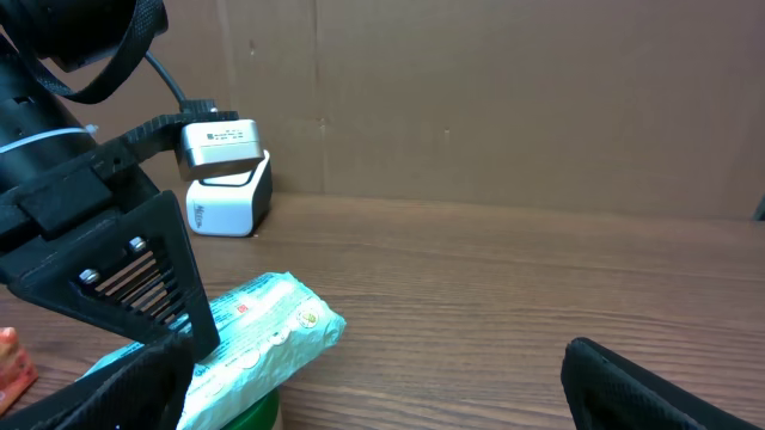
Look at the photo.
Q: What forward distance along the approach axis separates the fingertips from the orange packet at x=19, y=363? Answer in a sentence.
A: The approach depth from the fingertips to the orange packet at x=19, y=363 is about 0.145 m.
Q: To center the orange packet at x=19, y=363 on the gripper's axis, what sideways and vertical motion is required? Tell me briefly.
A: The gripper should go 0.275 m left and 0.155 m down.
